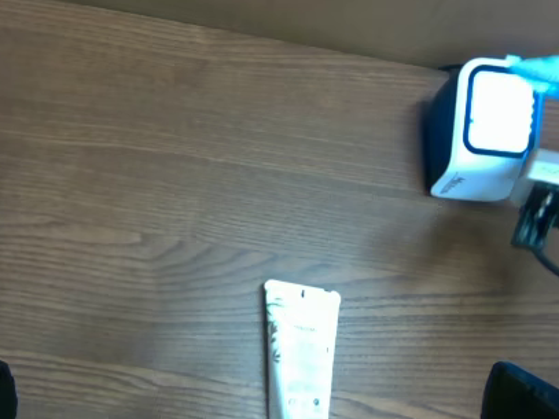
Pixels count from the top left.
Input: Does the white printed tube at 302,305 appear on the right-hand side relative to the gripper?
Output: Yes.
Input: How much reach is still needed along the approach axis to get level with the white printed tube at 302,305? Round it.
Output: 27 centimeters.
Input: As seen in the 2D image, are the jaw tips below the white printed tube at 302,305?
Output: Yes.
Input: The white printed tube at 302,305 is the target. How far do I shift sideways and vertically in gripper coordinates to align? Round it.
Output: 6 centimeters to the right; 18 centimeters down.
